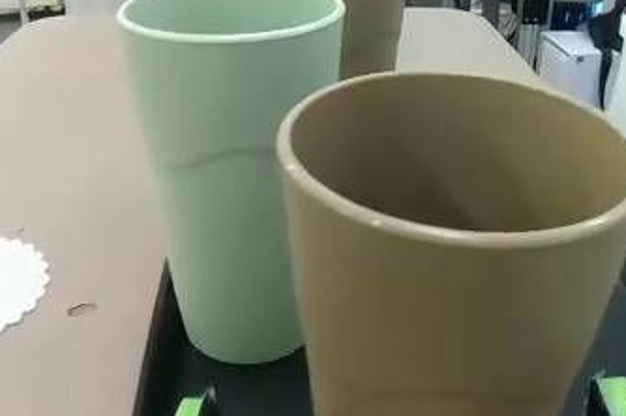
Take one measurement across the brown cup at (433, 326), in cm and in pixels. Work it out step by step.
Actual span ≈ 7.1 cm
Opposite edges: (307, 343), (606, 303)
Span in the image = sqrt((606 - 307)^2 + (343 - 303)^2) = 302 px
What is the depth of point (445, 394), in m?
0.144
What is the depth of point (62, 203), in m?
0.418
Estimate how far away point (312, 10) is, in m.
0.275
